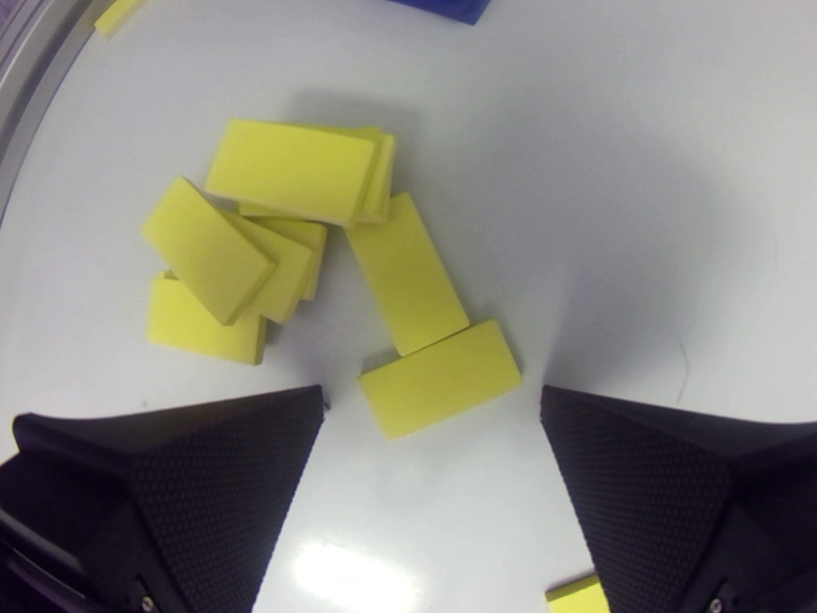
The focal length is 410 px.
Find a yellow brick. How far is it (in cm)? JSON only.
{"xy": [463, 371], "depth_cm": 11.2}
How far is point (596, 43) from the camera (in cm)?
12.5
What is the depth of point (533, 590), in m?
0.111
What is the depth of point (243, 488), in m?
0.068
